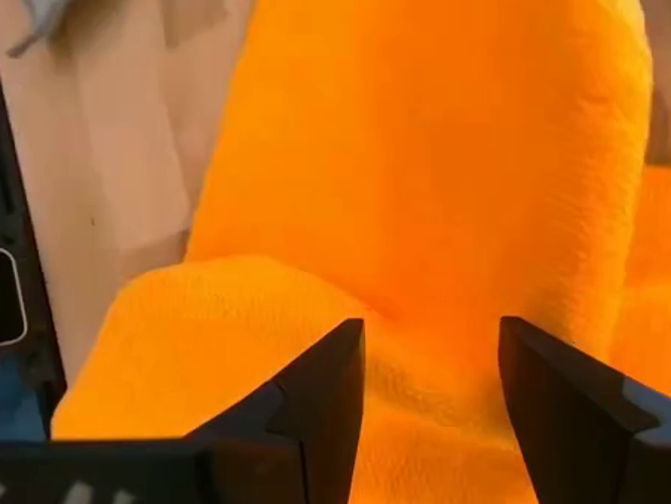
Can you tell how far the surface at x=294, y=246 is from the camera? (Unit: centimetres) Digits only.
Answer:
15.8
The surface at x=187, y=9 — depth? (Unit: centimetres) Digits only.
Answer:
19.2
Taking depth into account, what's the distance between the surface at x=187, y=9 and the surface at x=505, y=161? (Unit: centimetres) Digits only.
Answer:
14.2
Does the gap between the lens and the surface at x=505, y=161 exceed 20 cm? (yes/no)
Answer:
No
